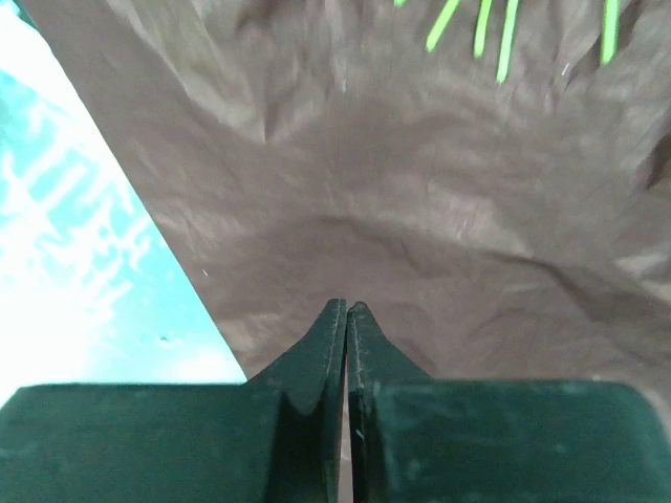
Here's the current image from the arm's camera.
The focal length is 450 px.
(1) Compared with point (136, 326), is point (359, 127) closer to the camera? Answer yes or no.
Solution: yes
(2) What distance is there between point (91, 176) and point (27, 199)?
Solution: 0.042 m
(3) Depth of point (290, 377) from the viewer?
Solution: 0.084 m
